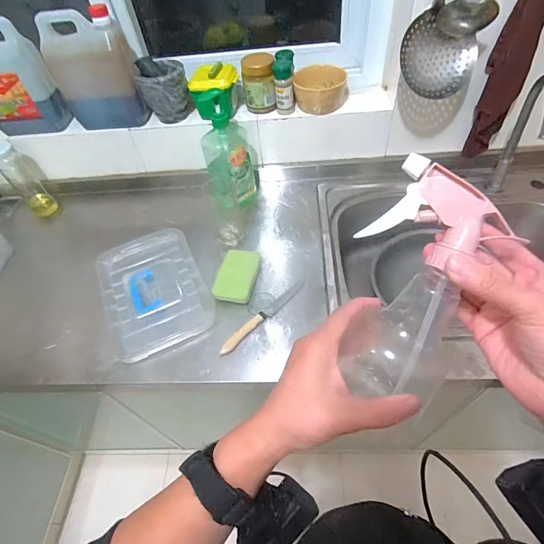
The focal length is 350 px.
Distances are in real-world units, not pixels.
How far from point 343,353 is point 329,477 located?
1061 millimetres

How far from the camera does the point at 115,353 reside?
63.9 centimetres

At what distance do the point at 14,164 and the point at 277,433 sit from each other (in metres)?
0.934

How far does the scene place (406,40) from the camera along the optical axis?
2.071 ft

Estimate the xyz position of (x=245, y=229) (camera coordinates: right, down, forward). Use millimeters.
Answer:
(-60, -98, 815)

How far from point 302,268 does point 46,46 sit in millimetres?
695

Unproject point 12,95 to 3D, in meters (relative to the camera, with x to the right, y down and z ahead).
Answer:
(-0.568, -0.385, 0.770)

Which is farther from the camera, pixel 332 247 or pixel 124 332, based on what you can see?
pixel 332 247

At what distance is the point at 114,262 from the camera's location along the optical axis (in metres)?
0.766

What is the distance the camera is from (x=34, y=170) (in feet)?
3.083

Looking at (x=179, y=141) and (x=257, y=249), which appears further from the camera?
(x=179, y=141)

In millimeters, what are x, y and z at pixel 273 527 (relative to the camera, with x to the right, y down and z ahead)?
(1, 195, 270)

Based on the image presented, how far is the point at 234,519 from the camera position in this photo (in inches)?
10.18

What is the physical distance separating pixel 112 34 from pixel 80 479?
1.327 meters

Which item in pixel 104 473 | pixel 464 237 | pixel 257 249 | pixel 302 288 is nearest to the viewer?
pixel 464 237

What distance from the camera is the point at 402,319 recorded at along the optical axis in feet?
0.851

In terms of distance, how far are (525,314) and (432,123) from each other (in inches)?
27.90

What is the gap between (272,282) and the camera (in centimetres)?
72.0

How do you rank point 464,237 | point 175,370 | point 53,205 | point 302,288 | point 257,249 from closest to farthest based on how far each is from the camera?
1. point 464,237
2. point 175,370
3. point 302,288
4. point 257,249
5. point 53,205

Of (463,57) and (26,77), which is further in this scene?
(26,77)

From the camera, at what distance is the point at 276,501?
0.277 metres

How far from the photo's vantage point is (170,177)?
3.088 feet

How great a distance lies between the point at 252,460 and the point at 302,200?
2.267 feet
